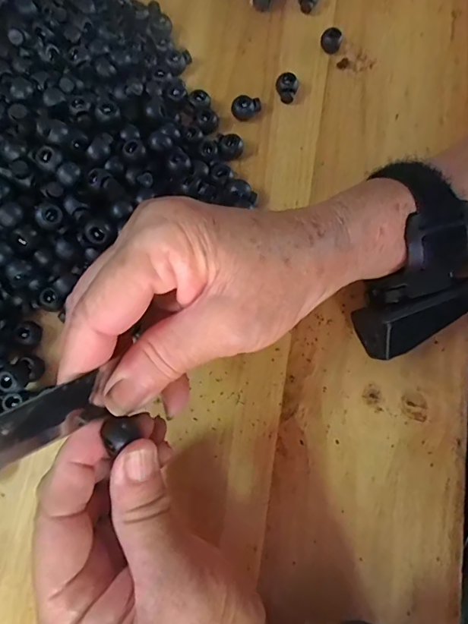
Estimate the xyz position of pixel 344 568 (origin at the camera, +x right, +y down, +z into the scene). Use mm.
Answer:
(59, 138, 239)

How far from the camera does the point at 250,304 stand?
0.162 metres

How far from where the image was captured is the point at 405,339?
0.777ft

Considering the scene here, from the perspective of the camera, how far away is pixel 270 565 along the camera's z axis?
0.782ft

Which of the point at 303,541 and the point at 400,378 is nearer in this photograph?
the point at 303,541

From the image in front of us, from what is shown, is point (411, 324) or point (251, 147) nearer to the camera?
point (411, 324)

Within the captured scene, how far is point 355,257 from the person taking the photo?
18.9cm

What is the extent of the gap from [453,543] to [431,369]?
9.5 centimetres

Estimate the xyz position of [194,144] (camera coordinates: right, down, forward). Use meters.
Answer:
(-0.026, -0.111, 0.295)

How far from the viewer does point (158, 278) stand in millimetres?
160

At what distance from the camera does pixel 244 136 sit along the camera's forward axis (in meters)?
0.307

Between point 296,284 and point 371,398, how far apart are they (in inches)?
4.92

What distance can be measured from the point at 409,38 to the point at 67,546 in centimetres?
38.5

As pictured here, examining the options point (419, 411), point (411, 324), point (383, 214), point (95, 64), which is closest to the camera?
point (383, 214)

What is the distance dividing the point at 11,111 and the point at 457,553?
0.358 metres

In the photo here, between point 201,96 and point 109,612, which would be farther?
point 201,96

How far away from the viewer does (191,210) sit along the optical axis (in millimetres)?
160

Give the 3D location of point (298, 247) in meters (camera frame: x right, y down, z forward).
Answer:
(0.025, -0.025, 0.168)

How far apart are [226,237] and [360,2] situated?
0.294m

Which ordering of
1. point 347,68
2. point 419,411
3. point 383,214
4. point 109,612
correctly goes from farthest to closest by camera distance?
point 347,68
point 419,411
point 383,214
point 109,612

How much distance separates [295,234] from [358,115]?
19.2cm

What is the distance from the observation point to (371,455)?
25.3cm

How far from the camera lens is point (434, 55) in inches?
12.81
